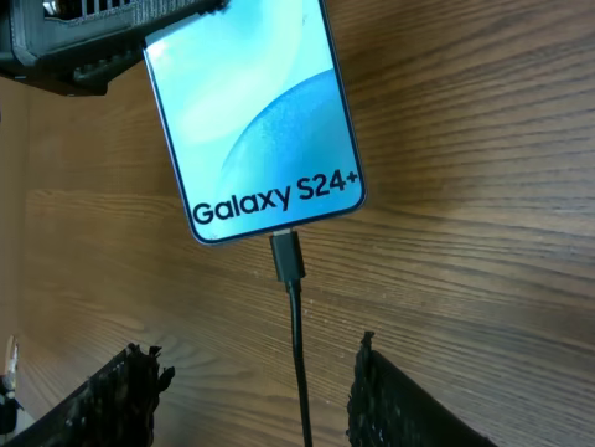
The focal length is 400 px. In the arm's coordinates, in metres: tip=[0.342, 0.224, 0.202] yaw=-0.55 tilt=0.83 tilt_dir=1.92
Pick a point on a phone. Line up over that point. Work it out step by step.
Phone: at (251, 94)
Going straight down, the gripper lands at: (477, 290)
Gap right in the image ≈ -0.046 m
Gap up in the image ≈ 0.090 m
Image right, in the arm's axes = (cos(yaw), sin(yaw)) = (cos(-0.55), sin(-0.55)) = (0.853, -0.523)
Image up, in the arm's axes = (-sin(yaw), cos(yaw)) = (0.523, 0.853)
Move = gap right × image right + gap up × image up = -0.046 × (0.853, -0.523) + 0.090 × (0.523, 0.853) = (0.008, 0.101) m
Goal = tip + move = (0.342, 0.224) + (0.008, 0.101) = (0.350, 0.325) m
Distance to move = √(0.008² + 0.101²) = 0.101 m
Lined up before the move (within 0.02 m)? 0.101 ≥ 0.02, so no
